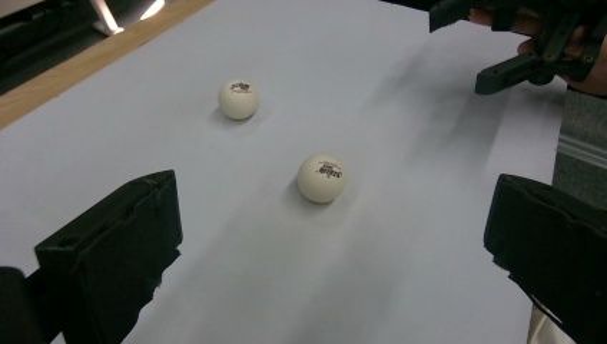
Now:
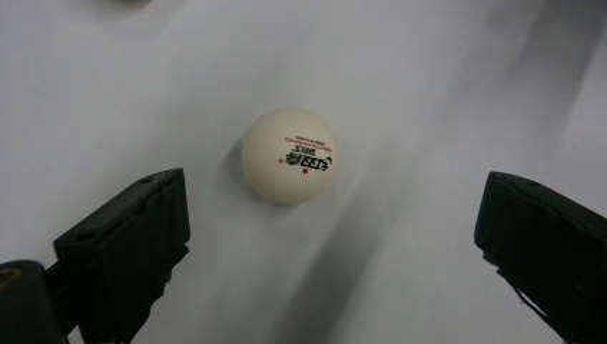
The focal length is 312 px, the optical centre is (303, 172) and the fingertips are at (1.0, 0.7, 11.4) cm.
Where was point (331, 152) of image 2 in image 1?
[341, 170]
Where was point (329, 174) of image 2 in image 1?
[342, 181]
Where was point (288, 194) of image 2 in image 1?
[321, 190]
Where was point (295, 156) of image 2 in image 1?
[323, 169]
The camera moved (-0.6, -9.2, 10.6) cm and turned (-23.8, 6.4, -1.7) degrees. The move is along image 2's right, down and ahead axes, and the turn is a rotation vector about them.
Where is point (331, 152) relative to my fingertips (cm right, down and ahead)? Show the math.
Same point in image 1: (341, 170)
Lens distortion: small
Corrected for the turn = (341, 170) rotated by (23.8, -6.4, 1.7) degrees = (309, 33)
Disparity in y = 33 - 152 = -119 px
Pixels from centre = 33 - 172 = -139 px
Depth = (focal length · move down - pixels from centre · move ahead) / disparity = (312 · (-9.2) - (-139) · 10.6) / (-119) = (-2870.4 - (-1473.4)) / (-119) = -1397 / (-119) = 11.7 cm
Right of the camera = (x - centre x) · depth / focal length = (331 - 303) · 11.7 / 312 = 1.0 cm
Down from the camera = (y - centre y) · depth / focal length = (152 - 172) · 11.7 / 312 = -0.8 cm
From the fingertips = (right, down, depth) - fingertips = (1.0, -0.8, 11.7) - (1.0, 0.7, 11.4) = (0.0, -1.5, 0.3) cm
Is that point where the fingertips would close? maybe
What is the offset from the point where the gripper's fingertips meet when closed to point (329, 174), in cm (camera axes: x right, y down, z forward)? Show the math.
Same point in image 1: (342, 181)
Lens distortion: small
Corrected for the turn = (342, 181) rotated by (23.8, -6.4, 1.7) degrees = (310, 46)
Disparity in y = 46 - 174 = -128 px
Pixels from centre = 46 - 172 = -126 px
Depth = (focal length · move down - pixels from centre · move ahead) / disparity = (312 · (-9.2) - (-126) · 10.6) / (-128) = (-2870.4 - (-1335.6)) / (-128) = -1534.8 / (-128) = 12.0 cm
Right of the camera = (x - centre x) · depth / focal length = (329 - 303) · 12.0 / 312 = 1.0 cm
Down from the camera = (y - centre y) · depth / focal length = (174 - 172) · 12.0 / 312 = 0.1 cm
From the fingertips = (right, down, depth) - fingertips = (1.0, 0.1, 12.0) - (1.0, 0.7, 11.4) = (0.0, -0.6, 0.6) cm
Is that point where the fingertips would close? maybe
